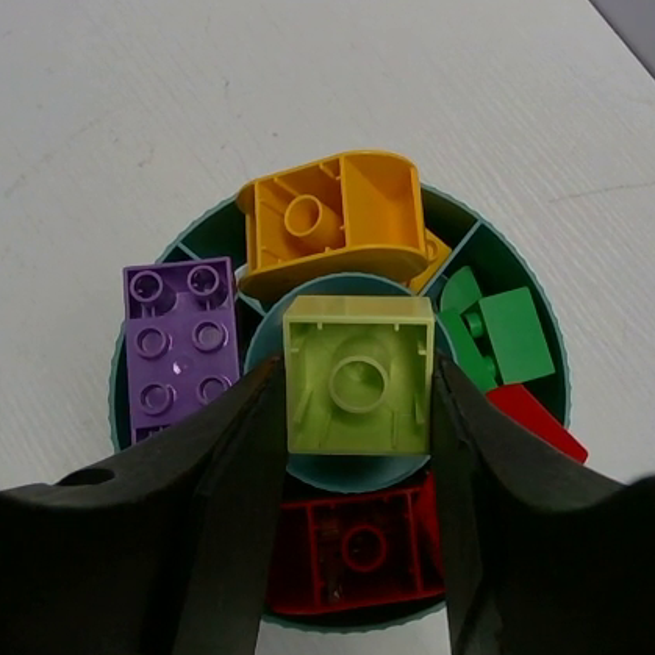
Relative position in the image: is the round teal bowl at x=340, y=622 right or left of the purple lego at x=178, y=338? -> right
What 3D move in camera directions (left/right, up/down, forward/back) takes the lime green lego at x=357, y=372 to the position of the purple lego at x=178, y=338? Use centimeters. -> left by 5.3 centimeters, up by 0.5 centimeters, forward by 3.8 centimeters
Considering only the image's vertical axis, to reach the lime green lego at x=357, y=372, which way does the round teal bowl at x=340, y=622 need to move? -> up
